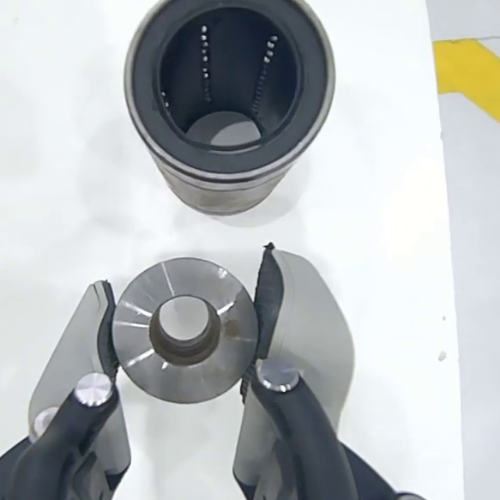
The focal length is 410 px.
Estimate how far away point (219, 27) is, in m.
0.10
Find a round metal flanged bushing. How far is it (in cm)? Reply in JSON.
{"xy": [231, 66], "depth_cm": 12.7}
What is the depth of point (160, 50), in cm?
9.9
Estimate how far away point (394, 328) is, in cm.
16.6
